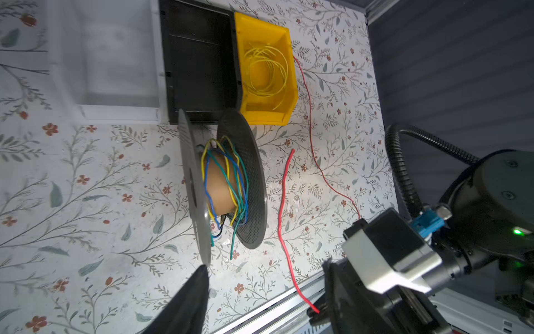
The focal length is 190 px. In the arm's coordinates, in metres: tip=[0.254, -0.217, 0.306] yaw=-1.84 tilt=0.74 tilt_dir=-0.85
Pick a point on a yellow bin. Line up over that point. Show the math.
Yellow bin: pixel (256, 32)
Going straight down, the gripper lands at: (194, 216)
Error right in the image ≈ 0.093 m
Error up in the image ≈ 0.338 m
Image right, in the arm's axes = (cos(yaw), sin(yaw)) = (cos(-1.84), sin(-1.84)) = (-0.266, -0.964)
Image up, in the arm's axes = (-sin(yaw), cos(yaw)) = (0.964, -0.266)
Move = error right × image right + error up × image up = 0.093 × (-0.266, -0.964) + 0.338 × (0.964, -0.266) = (0.301, -0.180) m
Goal = tip + move = (0.254, -0.217) + (0.301, -0.180) = (0.555, -0.397) m
Length of the move = √(0.301² + (-0.180)²) = 0.351 m
Already lined up (within 0.02 m)? 0.351 ≥ 0.02, so no
